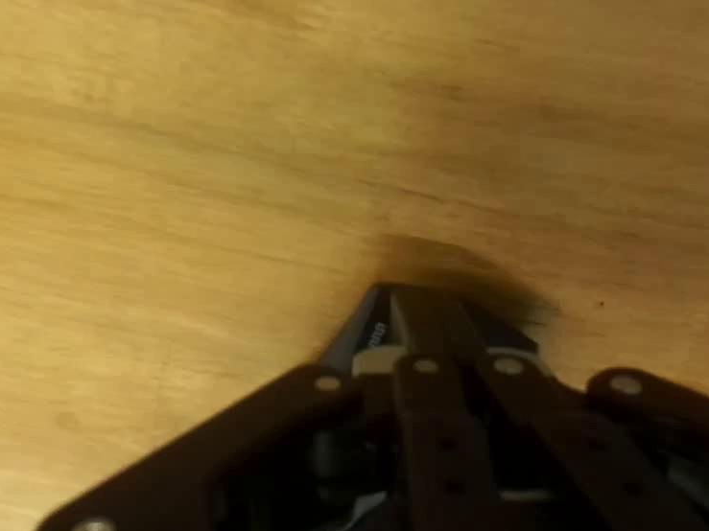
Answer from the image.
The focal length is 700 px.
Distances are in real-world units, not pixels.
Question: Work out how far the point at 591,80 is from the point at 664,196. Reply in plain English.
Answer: Somewhere around 3.9 centimetres.

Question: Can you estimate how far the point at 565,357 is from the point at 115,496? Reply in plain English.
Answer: Best guess: 16.0 centimetres.

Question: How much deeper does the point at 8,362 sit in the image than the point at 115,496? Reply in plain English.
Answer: Around 13.3 centimetres deeper.

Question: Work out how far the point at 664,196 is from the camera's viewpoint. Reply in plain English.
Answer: 19.1 centimetres or so.

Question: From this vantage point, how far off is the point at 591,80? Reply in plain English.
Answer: 17.5 centimetres, roughly.

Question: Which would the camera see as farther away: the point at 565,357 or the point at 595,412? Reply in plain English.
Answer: The farther one is the point at 565,357.

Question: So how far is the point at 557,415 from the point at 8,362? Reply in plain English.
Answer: ~18.5 centimetres

